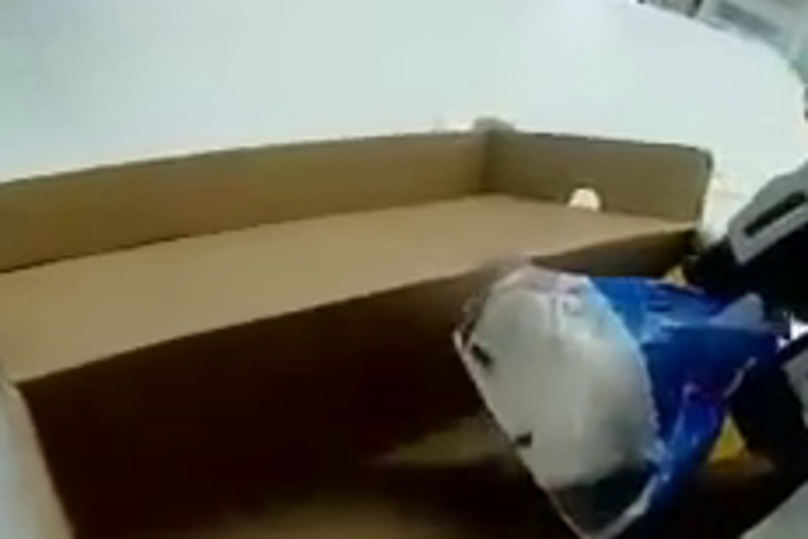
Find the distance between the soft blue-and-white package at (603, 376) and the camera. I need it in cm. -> 21.1 cm
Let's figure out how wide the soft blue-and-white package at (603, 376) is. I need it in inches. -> 3.3 in
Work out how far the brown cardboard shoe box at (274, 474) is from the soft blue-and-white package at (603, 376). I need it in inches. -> 5.0 in
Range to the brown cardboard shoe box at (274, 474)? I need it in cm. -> 26.0 cm
